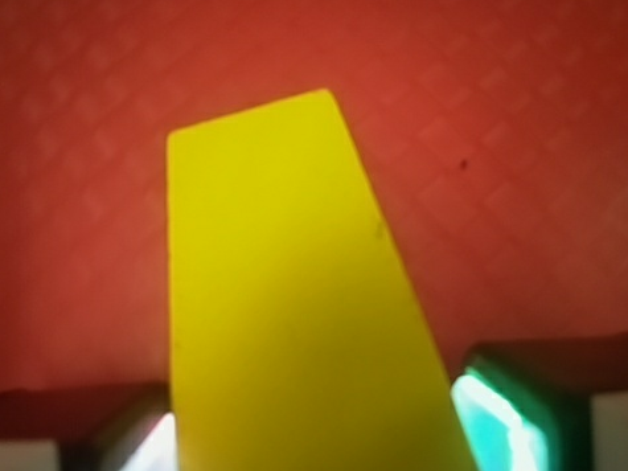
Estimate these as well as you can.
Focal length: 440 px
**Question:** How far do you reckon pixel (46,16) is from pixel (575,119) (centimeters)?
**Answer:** 10.7cm

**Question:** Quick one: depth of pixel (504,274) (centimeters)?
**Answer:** 7.5cm

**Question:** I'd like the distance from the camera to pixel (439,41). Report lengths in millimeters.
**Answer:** 85mm

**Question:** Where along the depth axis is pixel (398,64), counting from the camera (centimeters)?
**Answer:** 8.4cm

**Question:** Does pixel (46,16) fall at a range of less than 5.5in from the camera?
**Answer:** yep

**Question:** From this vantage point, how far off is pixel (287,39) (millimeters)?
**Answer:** 85mm

